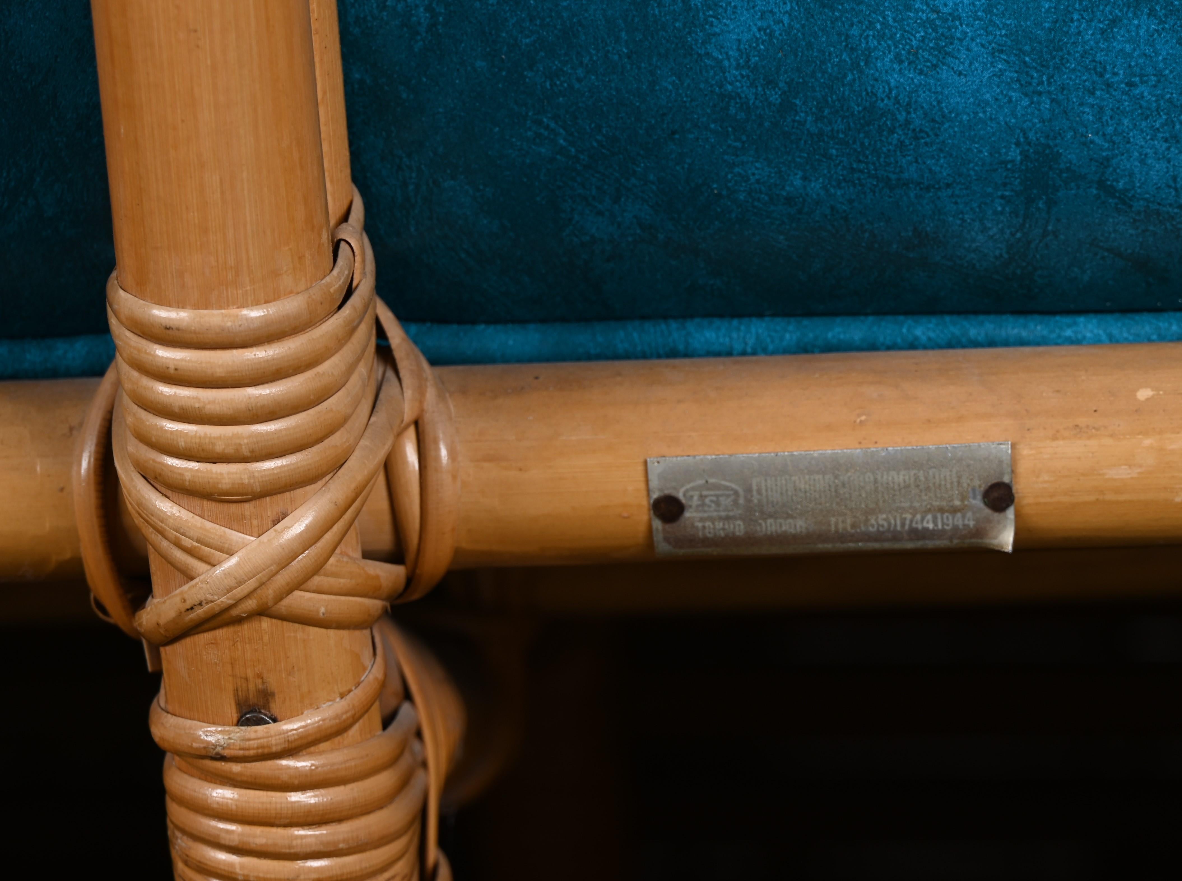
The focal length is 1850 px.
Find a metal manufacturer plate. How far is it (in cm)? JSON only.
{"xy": [832, 499], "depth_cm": 28.1}
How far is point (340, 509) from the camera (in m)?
0.27
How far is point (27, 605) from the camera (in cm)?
35.0
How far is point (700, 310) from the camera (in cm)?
31.7
